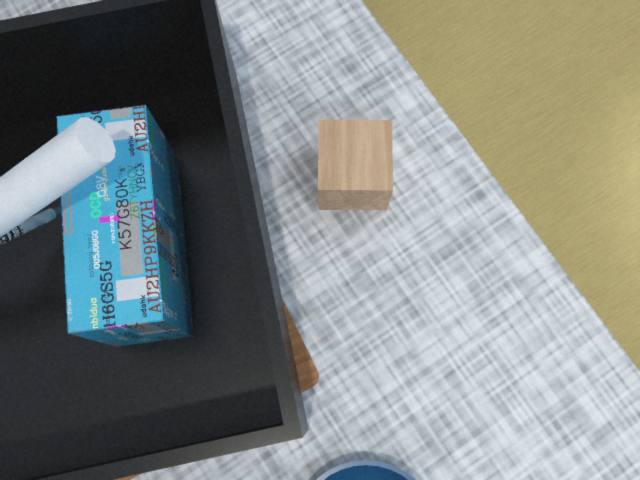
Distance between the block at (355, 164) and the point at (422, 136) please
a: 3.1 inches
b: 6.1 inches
a
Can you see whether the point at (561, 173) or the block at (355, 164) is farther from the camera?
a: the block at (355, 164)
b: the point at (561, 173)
b
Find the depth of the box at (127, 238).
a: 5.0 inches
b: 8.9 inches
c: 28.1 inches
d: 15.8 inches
d
